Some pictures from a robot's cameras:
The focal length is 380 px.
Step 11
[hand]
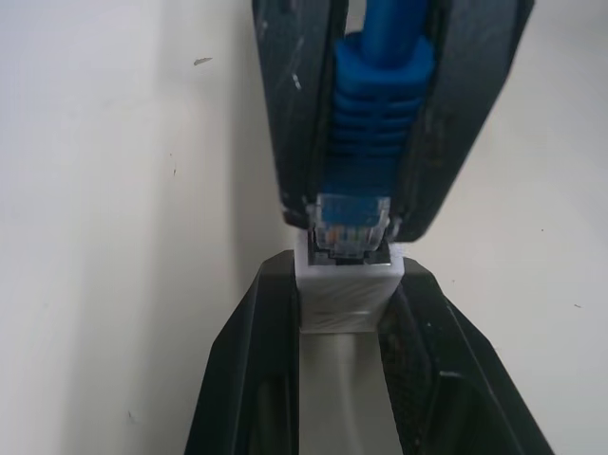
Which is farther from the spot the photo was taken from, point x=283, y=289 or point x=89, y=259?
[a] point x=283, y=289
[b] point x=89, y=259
b

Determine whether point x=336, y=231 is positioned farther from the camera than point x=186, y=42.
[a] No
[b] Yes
a

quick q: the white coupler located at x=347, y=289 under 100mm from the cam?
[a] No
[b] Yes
b

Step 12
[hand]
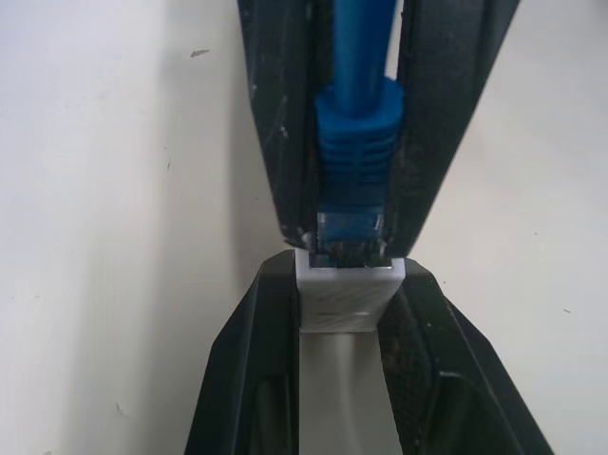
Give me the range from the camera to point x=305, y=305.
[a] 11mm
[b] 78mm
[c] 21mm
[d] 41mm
b

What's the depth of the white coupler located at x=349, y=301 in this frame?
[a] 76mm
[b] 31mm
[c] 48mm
a

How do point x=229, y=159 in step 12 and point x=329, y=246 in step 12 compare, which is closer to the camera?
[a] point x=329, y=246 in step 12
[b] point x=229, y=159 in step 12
a

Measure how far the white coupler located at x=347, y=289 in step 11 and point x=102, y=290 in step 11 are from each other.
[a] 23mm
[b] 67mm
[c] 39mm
b

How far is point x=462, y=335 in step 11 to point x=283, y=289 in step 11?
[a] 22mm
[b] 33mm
b

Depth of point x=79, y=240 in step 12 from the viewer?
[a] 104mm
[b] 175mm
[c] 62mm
a

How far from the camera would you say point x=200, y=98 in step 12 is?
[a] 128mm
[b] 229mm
a

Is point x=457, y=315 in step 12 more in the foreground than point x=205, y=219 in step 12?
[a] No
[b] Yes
b

